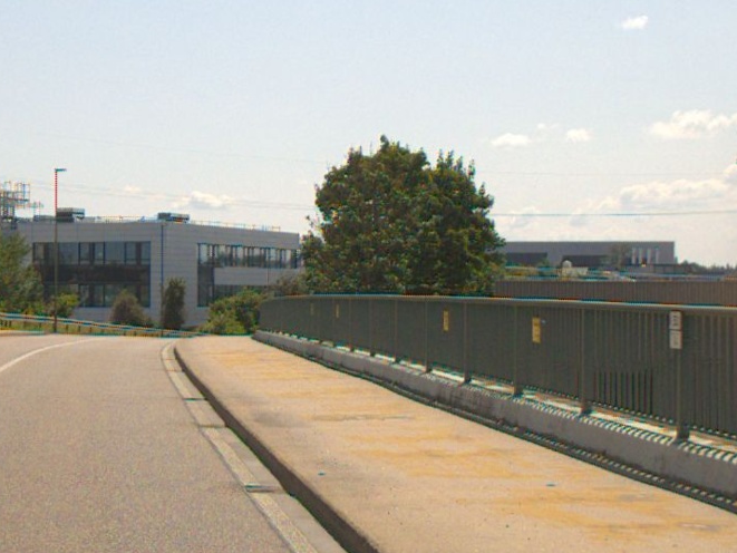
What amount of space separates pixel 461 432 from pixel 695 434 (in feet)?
12.2

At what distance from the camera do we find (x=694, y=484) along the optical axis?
12.2 meters

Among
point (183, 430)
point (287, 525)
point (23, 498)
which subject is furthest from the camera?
point (183, 430)

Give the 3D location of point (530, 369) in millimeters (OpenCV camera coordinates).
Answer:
(1533, 853, 17783)

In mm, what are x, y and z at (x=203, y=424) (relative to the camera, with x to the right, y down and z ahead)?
(-1762, 1513, 19224)

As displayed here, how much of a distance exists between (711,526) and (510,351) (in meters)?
8.40

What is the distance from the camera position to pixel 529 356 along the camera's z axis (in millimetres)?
17806

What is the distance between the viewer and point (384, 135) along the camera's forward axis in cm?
8070

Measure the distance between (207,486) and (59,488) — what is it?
3.70ft

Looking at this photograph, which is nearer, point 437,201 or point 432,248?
point 432,248

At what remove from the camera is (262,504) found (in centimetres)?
1218

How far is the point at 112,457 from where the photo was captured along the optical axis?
15.1 meters

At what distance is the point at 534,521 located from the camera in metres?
10.3

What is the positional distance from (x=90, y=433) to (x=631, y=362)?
5.69 metres

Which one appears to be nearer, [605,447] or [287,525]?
[287,525]

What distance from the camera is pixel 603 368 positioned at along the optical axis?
15221 mm

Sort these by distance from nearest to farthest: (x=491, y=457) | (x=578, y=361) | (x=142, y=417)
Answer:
(x=491, y=457), (x=578, y=361), (x=142, y=417)

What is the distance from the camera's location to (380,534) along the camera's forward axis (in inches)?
388

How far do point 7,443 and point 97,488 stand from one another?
3.71 metres

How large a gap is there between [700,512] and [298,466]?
11.7 feet

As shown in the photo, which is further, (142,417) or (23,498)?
(142,417)

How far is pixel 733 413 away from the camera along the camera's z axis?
12357mm

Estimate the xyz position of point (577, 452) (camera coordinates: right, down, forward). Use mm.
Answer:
(1608, 1309, 14481)
